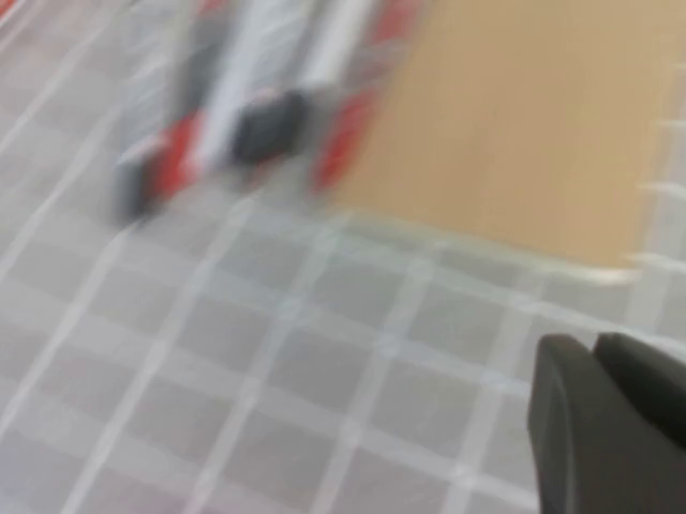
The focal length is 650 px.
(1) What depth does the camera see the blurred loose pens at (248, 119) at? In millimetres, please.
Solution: approximately 339 mm
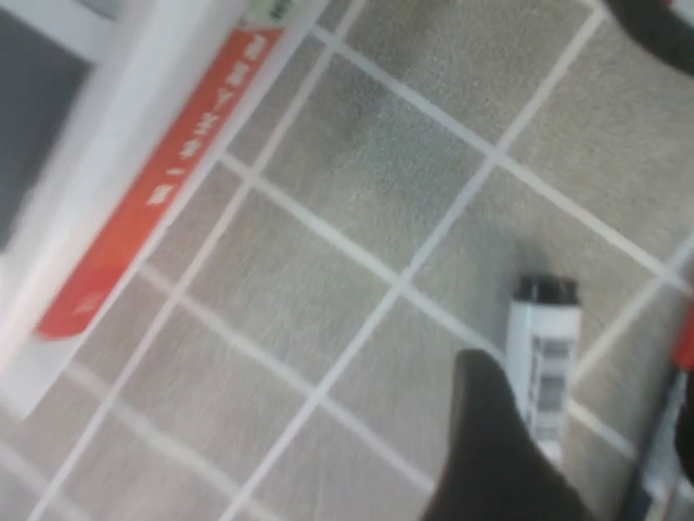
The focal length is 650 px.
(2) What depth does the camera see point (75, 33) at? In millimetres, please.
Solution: approximately 144 mm
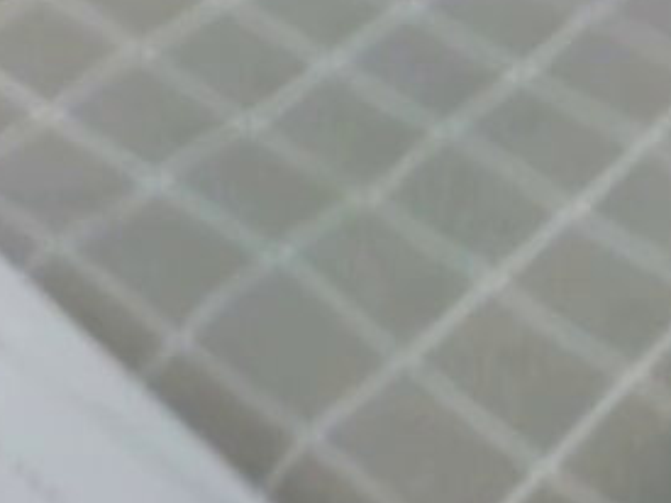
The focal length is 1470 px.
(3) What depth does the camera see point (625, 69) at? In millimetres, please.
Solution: approximately 474 mm
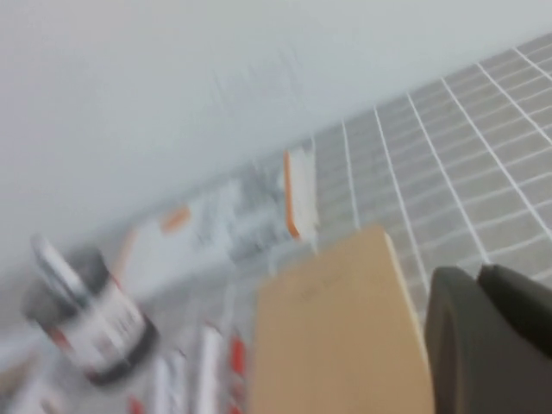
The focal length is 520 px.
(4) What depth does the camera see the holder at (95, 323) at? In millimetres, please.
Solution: approximately 493 mm
